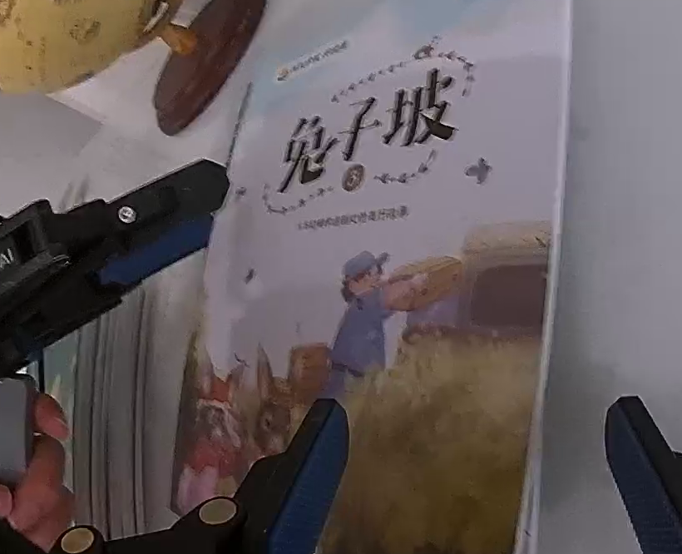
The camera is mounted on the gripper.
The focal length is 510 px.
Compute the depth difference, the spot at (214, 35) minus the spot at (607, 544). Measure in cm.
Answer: 24.5 cm
